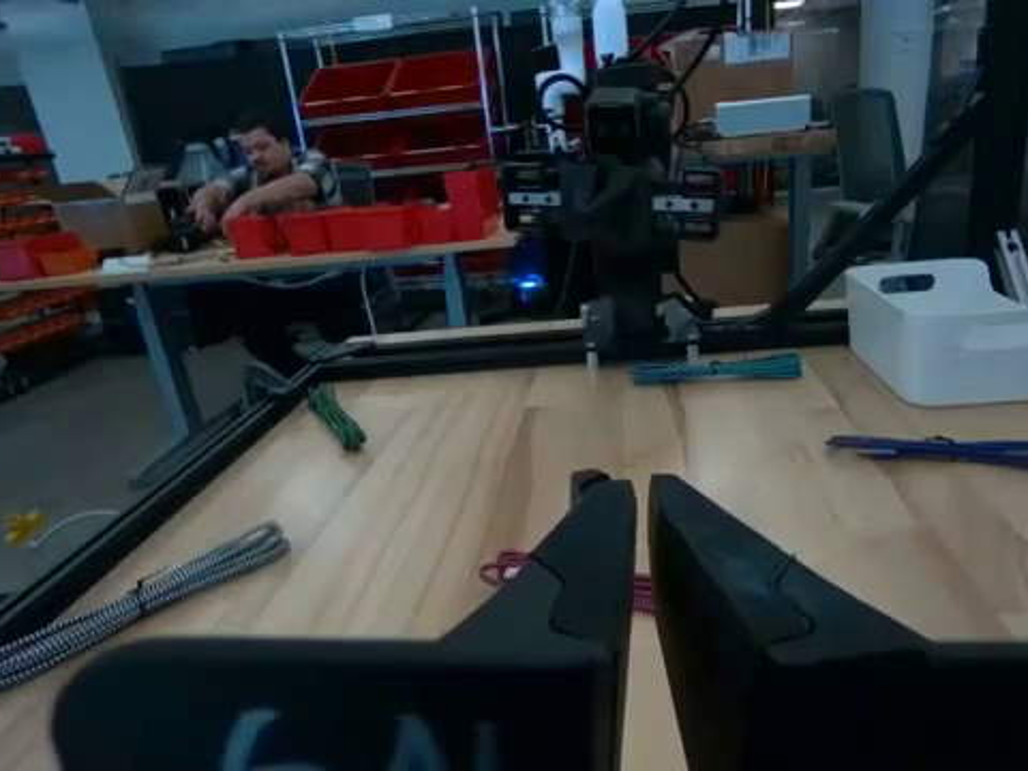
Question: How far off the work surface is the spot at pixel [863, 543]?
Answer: Relative to the work surface, the height of the spot at pixel [863, 543] is 0 millimeters.

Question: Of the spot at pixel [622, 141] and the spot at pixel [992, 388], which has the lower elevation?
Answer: The one that's lower is the spot at pixel [992, 388].

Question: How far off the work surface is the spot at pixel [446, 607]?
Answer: The spot at pixel [446, 607] is 0 millimeters above the work surface.

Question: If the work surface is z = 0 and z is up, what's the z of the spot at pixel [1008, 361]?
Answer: Relative to the work surface, the height of the spot at pixel [1008, 361] is 48 millimeters.

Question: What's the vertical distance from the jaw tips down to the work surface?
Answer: The fingertips are 192 millimeters off the work surface.

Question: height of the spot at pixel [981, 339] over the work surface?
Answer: Relative to the work surface, the height of the spot at pixel [981, 339] is 66 millimeters.

